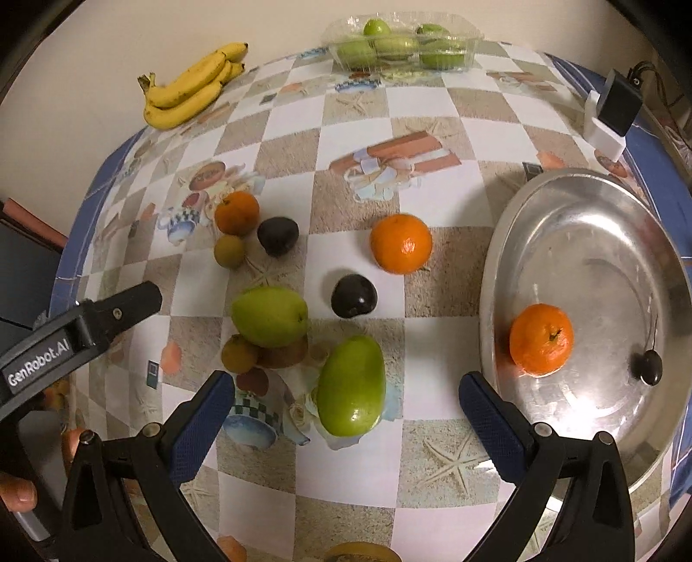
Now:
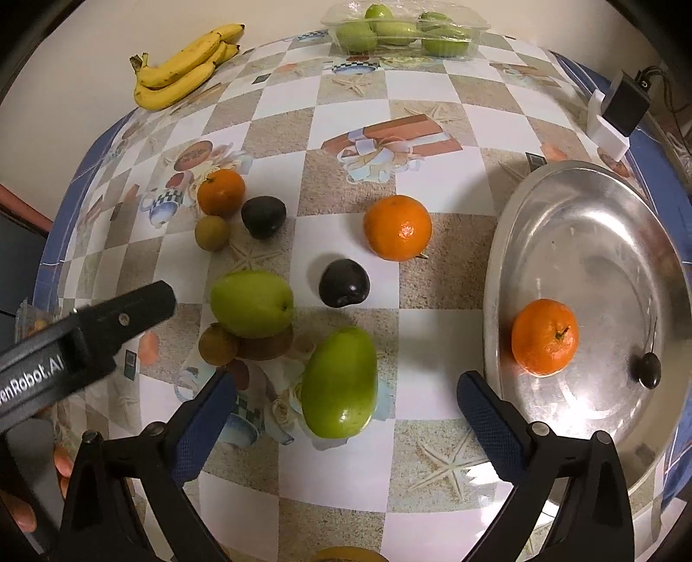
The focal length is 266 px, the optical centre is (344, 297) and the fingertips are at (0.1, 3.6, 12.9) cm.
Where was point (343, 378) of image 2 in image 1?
[353, 381]
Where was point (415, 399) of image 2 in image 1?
[421, 400]
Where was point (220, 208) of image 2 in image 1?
[237, 227]
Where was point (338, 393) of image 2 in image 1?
[349, 395]
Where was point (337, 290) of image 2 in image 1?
[347, 302]
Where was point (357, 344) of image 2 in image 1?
[366, 350]
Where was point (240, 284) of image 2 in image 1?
[258, 298]
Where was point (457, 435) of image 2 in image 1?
[461, 434]
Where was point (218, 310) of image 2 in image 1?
[238, 323]
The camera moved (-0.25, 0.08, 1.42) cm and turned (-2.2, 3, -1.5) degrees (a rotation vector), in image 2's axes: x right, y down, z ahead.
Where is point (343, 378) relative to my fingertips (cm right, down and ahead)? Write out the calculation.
In image 1: (353, 381)
Lens distortion: small
With the camera's turn undone = (353, 381) rotated by (2.2, -3, 1.5) degrees = (337, 370)
Disparity in y = 370 − 378 = -8 px, too small to triangulate
Depth by eye ≈ 11.3 cm
Right of the camera ≈ -0.1 cm
Down from the camera ≈ 3.6 cm
Offset = (right, down, depth) − fingertips = (-0.1, 3.6, 11.3) − (0.1, 3.6, 12.9) = (-0.2, 0.0, -1.6) cm
Would closing now pinch that exact spot? yes
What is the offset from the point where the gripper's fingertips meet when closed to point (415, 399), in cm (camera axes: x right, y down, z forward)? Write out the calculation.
In image 1: (421, 400)
Lens distortion: small
With the camera's turn undone = (421, 400) rotated by (2.2, -3, 1.5) degrees = (403, 389)
Disparity in x = 403 − 415 = -12 px
Pixels from centre = 403 − 344 = 59 px
Depth = (focal length × move right − pixels from centre × move ahead) ÷ disparity = (266 × (-0.25) − 59 × 1.42) ÷ (-12) = (-66.5 − 83.78) ÷ (-12) = -150.28 ÷ (-12) = 12.5 cm
Right of the camera ≈ 3.6 cm
Down from the camera ≈ 5.2 cm
Offset = (right, down, depth) − fingertips = (3.6, 5.2, 12.5) − (0.1, 3.6, 12.9) = (3.5, 1.6, -0.4) cm
Would closing now pinch that exact spot? maybe
